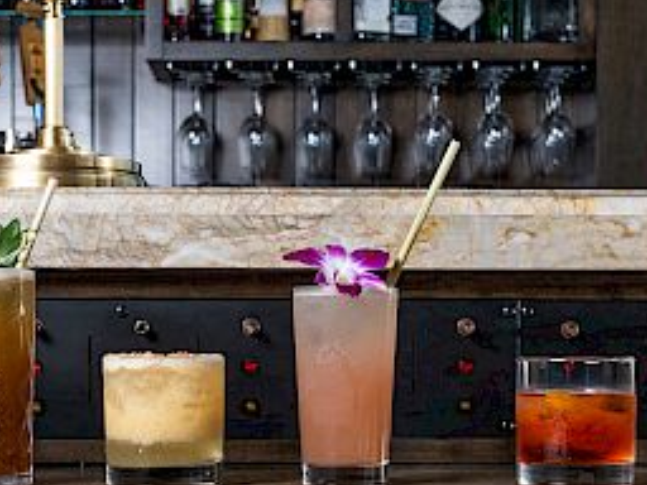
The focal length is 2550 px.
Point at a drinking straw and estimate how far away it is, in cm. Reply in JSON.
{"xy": [423, 213], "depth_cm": 181.1}
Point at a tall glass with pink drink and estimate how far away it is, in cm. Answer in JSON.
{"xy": [344, 385], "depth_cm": 181.0}
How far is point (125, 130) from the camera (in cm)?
456.7
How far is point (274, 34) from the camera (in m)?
4.204
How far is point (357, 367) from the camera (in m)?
1.809
